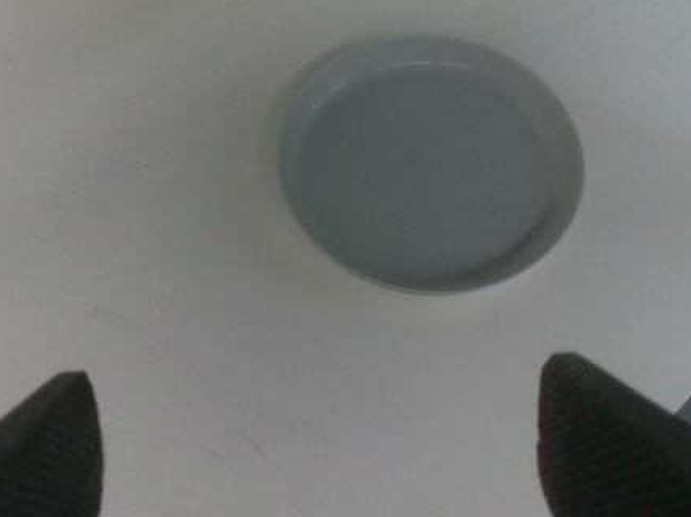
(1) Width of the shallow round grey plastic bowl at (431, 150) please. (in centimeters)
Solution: about 18.0 cm
